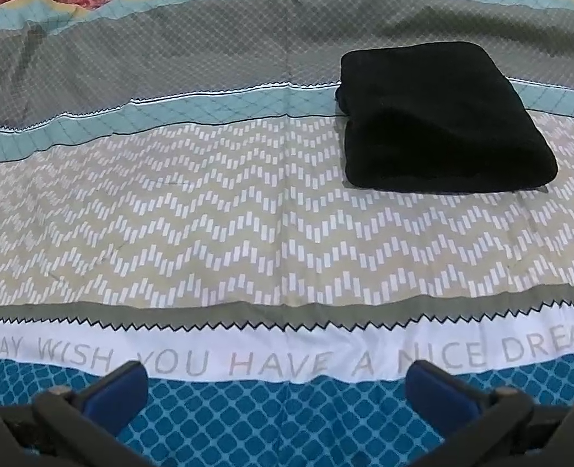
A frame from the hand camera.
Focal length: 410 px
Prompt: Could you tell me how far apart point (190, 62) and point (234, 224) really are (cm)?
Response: Close to 39.9 cm.

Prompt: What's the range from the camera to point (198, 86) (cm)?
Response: Close to 58.0 cm.

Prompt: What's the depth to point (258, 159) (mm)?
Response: 426 mm.

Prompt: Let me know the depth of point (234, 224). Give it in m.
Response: The camera is 0.358 m from point (234, 224).

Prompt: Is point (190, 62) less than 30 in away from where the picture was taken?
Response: Yes.

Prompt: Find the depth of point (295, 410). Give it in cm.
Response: Close to 23.2 cm.

